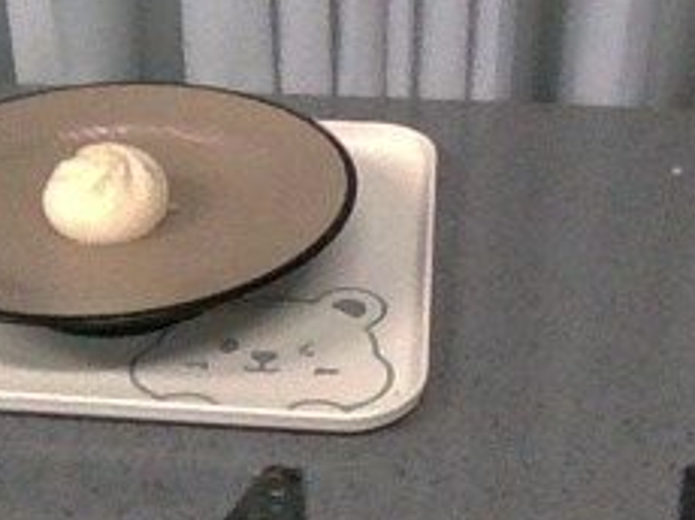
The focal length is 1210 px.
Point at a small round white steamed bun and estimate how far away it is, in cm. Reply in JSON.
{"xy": [104, 195], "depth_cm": 54.6}
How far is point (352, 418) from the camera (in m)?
0.46
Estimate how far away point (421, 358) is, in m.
0.51
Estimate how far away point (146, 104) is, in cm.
64.9
